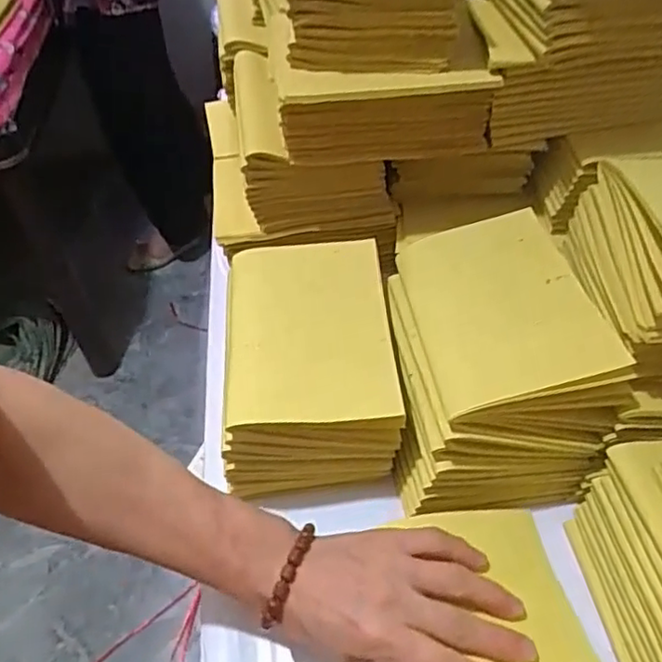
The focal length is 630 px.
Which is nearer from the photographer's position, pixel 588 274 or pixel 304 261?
pixel 588 274

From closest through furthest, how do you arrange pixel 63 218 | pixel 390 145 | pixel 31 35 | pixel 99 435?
1. pixel 99 435
2. pixel 390 145
3. pixel 31 35
4. pixel 63 218

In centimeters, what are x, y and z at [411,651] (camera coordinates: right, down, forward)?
(4.1, 16.4, 32.2)

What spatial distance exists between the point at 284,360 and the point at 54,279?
172.0cm

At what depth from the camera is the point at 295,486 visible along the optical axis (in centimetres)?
46.4

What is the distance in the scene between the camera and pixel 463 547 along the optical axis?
369 mm

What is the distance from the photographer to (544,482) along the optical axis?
438 mm

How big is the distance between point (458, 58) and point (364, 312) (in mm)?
209

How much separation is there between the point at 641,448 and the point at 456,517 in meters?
0.12

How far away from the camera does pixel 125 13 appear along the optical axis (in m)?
1.44

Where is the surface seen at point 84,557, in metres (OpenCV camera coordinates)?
(-0.536, 0.491, 1.367)

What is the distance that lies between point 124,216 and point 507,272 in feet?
6.21

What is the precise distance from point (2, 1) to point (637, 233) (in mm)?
1440

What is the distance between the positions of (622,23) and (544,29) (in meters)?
0.05

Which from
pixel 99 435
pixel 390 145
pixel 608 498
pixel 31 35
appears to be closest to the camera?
pixel 99 435

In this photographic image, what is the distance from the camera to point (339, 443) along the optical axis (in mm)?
415

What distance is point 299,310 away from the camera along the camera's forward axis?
1.757 ft

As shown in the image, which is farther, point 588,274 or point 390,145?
point 390,145

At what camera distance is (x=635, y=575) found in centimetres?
38.2

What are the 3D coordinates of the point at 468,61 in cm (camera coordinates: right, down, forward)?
(10.2, -20.0, 46.9)

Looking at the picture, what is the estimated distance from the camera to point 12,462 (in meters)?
0.32

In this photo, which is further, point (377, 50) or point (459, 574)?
point (377, 50)

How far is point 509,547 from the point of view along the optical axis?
0.39 meters
